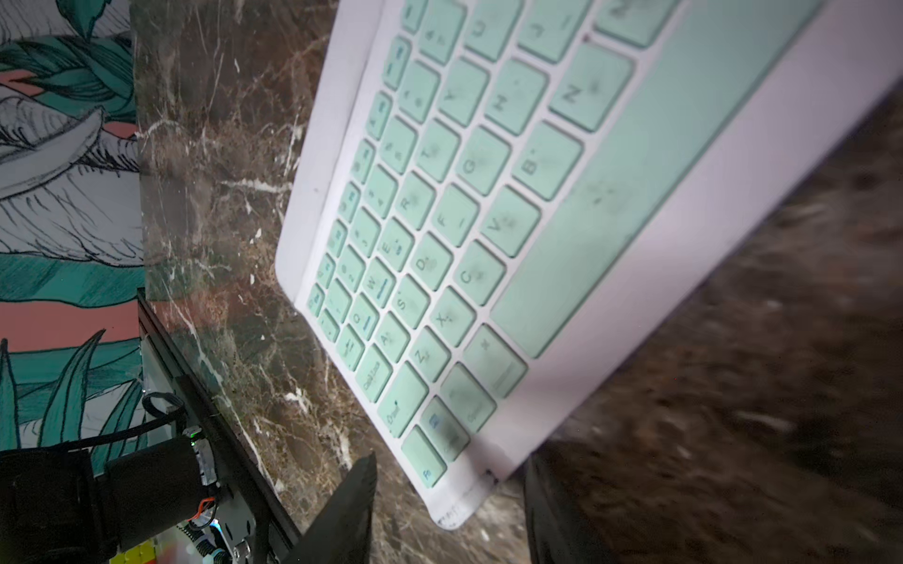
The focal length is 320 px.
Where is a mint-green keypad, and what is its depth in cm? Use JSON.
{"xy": [597, 75], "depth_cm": 7.4}
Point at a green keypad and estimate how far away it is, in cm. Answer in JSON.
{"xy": [484, 155], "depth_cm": 9.3}
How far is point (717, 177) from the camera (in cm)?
6.4
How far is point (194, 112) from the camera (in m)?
0.246
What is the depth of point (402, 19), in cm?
10.8
